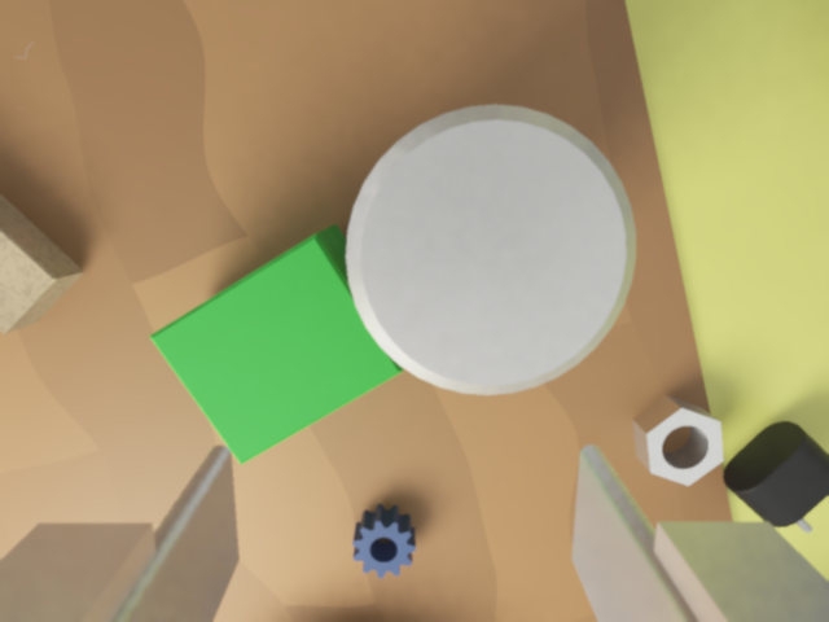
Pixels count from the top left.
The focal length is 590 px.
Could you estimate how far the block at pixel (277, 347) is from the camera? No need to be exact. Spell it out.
Eight inches.
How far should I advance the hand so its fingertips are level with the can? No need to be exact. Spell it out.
Two inches.
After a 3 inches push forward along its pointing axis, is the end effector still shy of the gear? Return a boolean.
True
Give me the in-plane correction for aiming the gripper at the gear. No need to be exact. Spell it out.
Left zero inches / down five inches.
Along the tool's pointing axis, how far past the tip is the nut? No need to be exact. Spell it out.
Six inches.
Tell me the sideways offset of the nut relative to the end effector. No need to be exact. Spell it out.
Right five inches.
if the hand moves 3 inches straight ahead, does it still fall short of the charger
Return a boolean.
True
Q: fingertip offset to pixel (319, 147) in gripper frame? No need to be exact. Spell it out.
Left one inch / up three inches / forward six inches.
